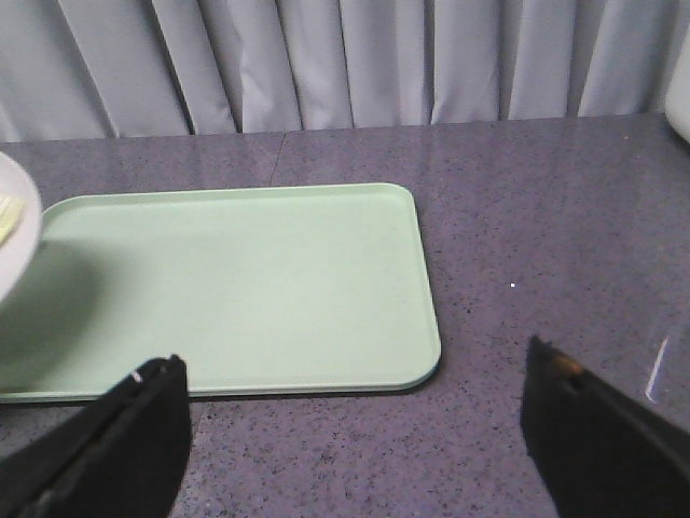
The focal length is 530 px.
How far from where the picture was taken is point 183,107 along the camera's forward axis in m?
0.713

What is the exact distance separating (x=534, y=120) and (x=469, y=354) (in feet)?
1.408

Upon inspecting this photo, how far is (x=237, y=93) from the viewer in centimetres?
70.3

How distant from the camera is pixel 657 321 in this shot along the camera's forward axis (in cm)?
39.0

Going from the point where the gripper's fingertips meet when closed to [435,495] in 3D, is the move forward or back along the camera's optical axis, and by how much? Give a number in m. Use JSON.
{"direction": "forward", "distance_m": 0.177}

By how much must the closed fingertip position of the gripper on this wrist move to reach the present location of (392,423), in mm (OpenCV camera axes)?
(29, 78, 215)

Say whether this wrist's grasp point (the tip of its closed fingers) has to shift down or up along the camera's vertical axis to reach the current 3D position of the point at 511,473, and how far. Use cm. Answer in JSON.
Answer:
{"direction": "down", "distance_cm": 9.5}

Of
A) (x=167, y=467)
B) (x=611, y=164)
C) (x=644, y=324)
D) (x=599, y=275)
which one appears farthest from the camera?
(x=611, y=164)

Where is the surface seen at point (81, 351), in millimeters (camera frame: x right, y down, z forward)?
(-192, 77, 396)

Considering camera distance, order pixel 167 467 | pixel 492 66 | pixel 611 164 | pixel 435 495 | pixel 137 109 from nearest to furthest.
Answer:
pixel 167 467 → pixel 435 495 → pixel 611 164 → pixel 492 66 → pixel 137 109

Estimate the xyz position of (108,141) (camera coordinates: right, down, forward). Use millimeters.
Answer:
(-315, -141, 722)

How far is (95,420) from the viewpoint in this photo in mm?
86

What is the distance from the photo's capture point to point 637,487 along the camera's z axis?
0.074 m

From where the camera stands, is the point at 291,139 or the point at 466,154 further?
the point at 291,139

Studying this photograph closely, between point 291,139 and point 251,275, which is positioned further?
point 291,139

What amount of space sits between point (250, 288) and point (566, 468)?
14.36 inches

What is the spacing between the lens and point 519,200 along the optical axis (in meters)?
0.537

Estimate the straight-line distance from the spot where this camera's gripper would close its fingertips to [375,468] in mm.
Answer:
215

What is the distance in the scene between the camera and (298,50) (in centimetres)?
66.1

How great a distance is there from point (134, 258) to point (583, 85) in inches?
22.43

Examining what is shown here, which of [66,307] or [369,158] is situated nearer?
[66,307]

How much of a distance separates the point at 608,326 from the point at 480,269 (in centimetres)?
10.6

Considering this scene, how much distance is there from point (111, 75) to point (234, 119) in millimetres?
159

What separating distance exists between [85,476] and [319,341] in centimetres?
31.5

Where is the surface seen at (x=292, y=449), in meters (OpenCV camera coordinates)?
(-0.029, 0.122, 0.322)

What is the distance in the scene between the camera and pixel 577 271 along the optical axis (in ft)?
1.443

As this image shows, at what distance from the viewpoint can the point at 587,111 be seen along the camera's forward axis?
68.9 cm
